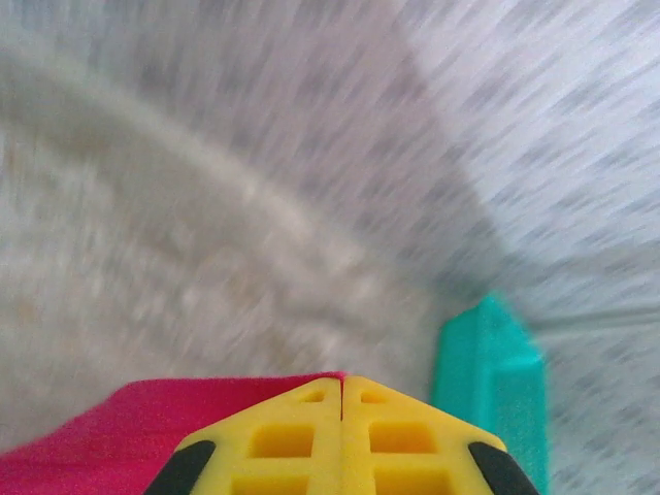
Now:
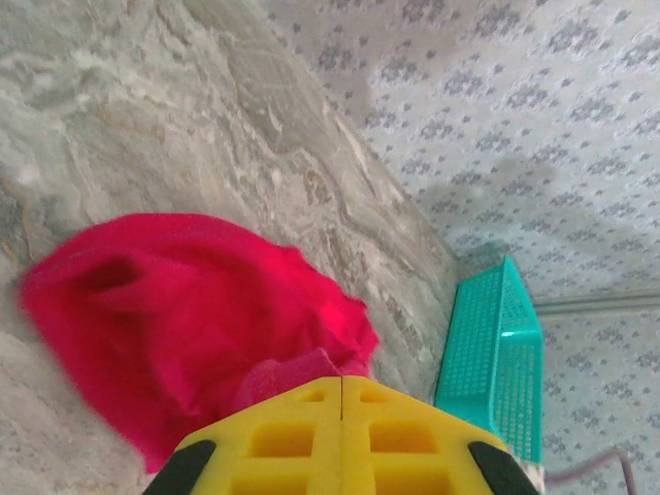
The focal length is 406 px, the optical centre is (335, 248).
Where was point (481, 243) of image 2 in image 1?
[461, 278]
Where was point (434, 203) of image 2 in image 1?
[400, 250]
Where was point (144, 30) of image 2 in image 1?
out of view
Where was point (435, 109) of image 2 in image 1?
[370, 172]
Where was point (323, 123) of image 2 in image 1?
[248, 210]
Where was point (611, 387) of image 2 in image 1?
[622, 413]
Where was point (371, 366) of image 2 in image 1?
hidden
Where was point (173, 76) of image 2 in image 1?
[41, 235]
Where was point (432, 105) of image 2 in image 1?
[366, 169]
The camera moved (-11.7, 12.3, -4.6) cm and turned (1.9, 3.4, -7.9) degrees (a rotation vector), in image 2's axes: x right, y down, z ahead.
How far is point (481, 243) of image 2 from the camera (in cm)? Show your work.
Match in image 1: (461, 278)
Lens distortion: small
Corrected for the turn = (461, 278) rotated by (-1.9, -3.4, 7.9) degrees = (429, 306)
Parallax in y = 306 − 243 = 63 px
Pixels from centre = 306 − 248 = 58 px
Depth = (focal length × move down − pixels from centre × move ahead) ÷ parallax = (406 × 12.3 − 58 × (-4.6)) ÷ 63 = (4993.8 − (-266.8)) ÷ 63 = 5260.6 ÷ 63 = 83.5 cm
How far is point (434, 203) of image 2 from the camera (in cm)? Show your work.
Match in image 1: (400, 250)
Lens distortion: small
Corrected for the turn = (400, 250) rotated by (-1.9, -3.4, 7.9) degrees = (374, 271)
Parallax in y = 271 − 203 = 68 px
Pixels from centre = 271 − 248 = 23 px
Depth = (focal length × move down − pixels from centre × move ahead) ÷ parallax = (406 × 12.3 − 23 × (-4.6)) ÷ 68 = (4993.8 − (-105.8)) ÷ 68 = 5099.6 ÷ 68 = 75.0 cm
